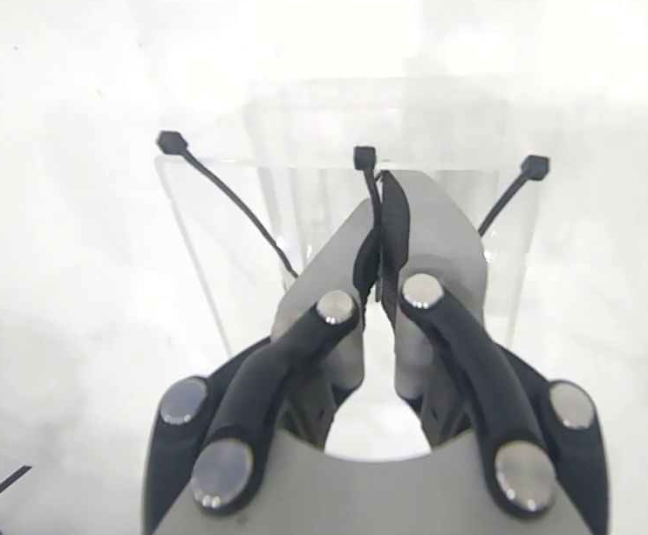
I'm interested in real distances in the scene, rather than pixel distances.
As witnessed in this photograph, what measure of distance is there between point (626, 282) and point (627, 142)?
0.188ft

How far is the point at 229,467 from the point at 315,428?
28mm

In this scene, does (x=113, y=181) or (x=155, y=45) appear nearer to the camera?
(x=155, y=45)

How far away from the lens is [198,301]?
21.4cm

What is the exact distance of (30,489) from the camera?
2.976m

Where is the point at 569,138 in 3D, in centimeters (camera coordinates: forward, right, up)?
(10.3, 7.6, 4.0)

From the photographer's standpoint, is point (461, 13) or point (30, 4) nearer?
point (461, 13)

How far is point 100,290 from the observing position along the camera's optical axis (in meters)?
0.228

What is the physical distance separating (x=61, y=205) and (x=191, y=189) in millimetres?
63

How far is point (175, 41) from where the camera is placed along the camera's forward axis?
12.3 centimetres

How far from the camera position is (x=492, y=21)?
8.9 centimetres

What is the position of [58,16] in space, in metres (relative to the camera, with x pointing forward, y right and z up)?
(0.129, -0.080, 0.079)

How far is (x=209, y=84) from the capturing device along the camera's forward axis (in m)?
0.130

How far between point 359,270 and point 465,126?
0.058m

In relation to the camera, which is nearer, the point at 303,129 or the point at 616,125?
the point at 616,125

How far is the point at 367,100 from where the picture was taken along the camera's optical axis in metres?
0.117

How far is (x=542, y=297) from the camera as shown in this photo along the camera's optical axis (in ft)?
0.478

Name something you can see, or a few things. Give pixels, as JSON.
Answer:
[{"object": "clear acrylic holder", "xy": [346, 176]}]
